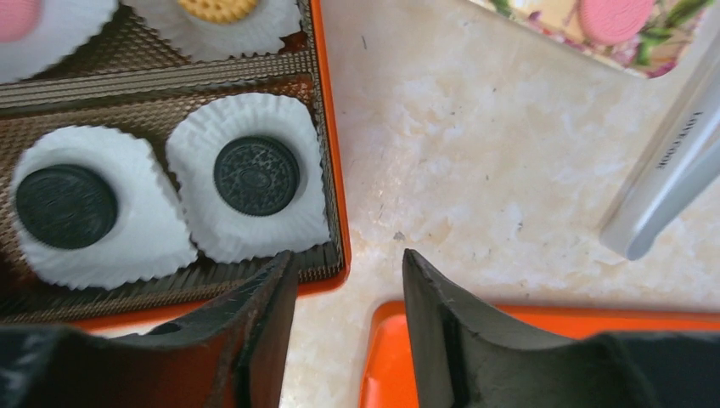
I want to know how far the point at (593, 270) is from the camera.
approximately 10.6 inches
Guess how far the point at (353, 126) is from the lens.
approximately 8.5 inches
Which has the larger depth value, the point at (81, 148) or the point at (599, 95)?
the point at (599, 95)
